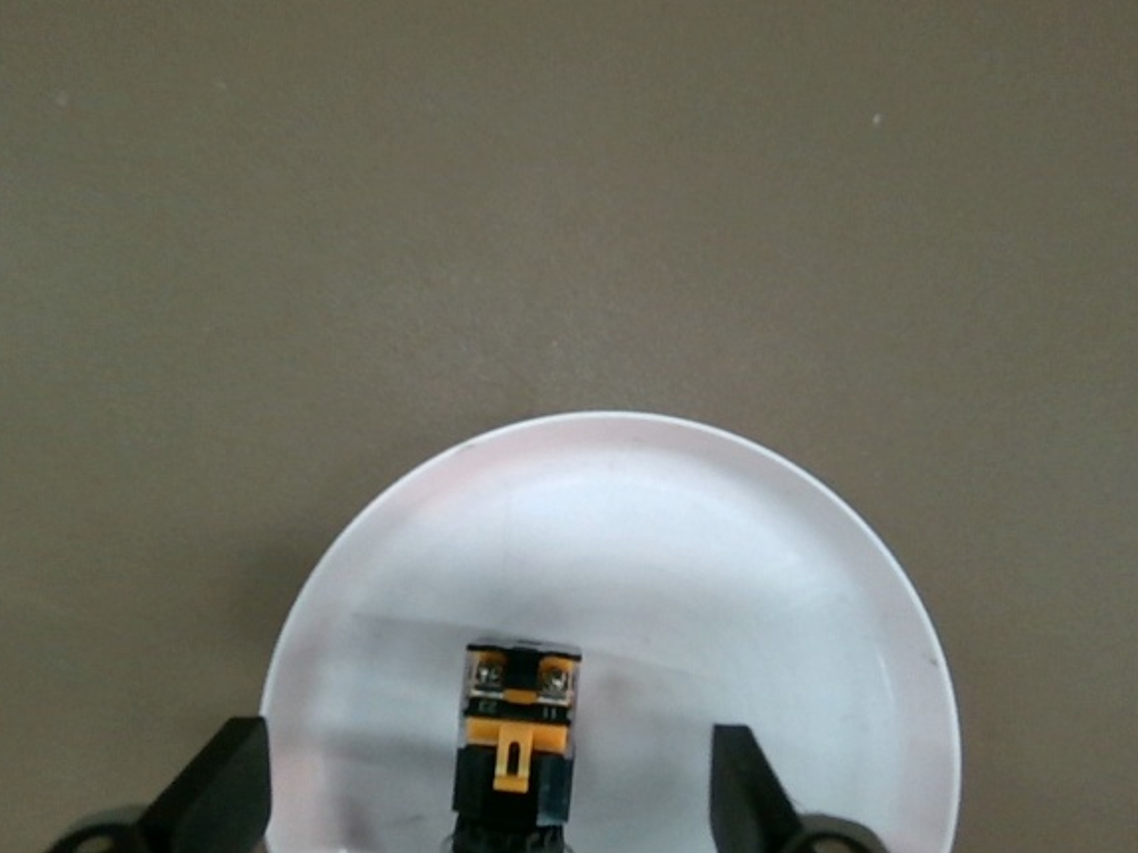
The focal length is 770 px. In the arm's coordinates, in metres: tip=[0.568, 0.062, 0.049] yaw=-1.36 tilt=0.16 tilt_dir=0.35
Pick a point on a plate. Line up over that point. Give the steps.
Plate: at (721, 588)
Spot straight below the gripper: (504, 712)
Offset right in the picture ≈ 0.058 m
Offset up in the picture ≈ 0.027 m
Picture right, in the arm's axes = (cos(yaw), sin(yaw)) = (cos(-1.36), sin(-1.36)) = (0.209, -0.978)
Picture up, in the arm's axes = (-sin(yaw), cos(yaw)) = (0.978, 0.209)
Move = offset right × picture right + offset up × picture up = 0.058 × (0.209, -0.978) + 0.027 × (0.978, 0.209) = (0.039, -0.051) m
Target = tip + move = (0.568, 0.062) + (0.039, -0.051) = (0.607, 0.011) m
Length of the move = √(0.039² + (-0.051)²) = 0.064 m
Already lined up (within 0.02 m)? 0.064 ≥ 0.02, so no
